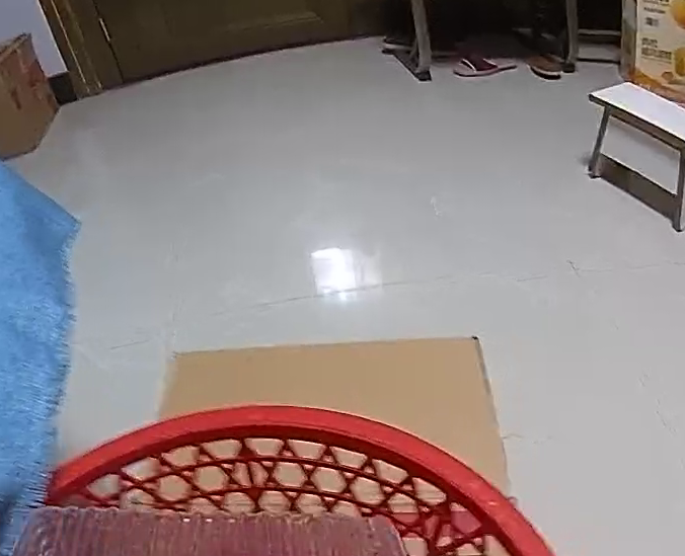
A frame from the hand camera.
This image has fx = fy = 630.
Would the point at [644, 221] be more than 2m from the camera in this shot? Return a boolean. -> false
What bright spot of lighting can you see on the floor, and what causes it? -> A glare from reflected light
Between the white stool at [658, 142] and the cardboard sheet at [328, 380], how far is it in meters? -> around 1.20m
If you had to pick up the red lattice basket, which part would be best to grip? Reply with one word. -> Rim
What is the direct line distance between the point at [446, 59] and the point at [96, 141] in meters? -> around 1.26m
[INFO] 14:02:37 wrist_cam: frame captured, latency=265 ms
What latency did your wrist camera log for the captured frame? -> The logged latency was 265 ms.
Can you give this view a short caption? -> Red basket above a glossy tiled floor
